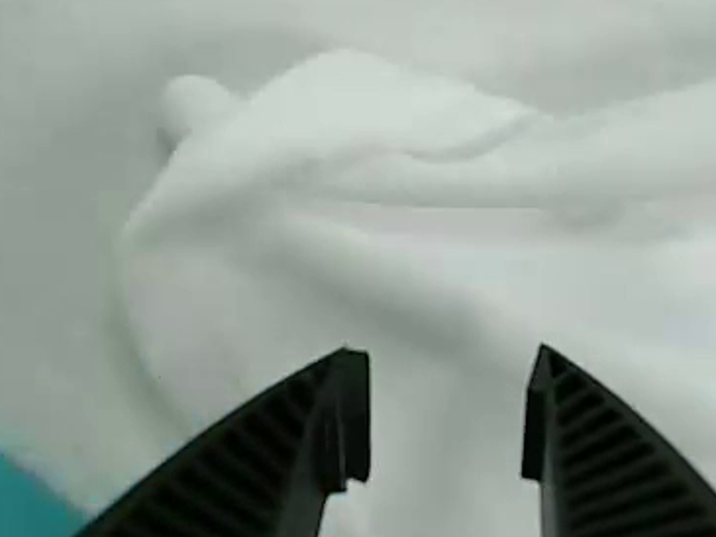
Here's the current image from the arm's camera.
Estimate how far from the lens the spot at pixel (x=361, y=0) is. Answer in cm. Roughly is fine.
15
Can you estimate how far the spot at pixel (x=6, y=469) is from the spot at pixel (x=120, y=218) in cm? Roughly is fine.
6
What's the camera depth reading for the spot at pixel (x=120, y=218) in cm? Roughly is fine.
17
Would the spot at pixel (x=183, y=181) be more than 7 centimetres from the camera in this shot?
yes
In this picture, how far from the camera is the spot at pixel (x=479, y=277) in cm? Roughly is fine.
16
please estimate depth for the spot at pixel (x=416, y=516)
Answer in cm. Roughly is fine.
18
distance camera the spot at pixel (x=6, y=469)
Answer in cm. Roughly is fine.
18
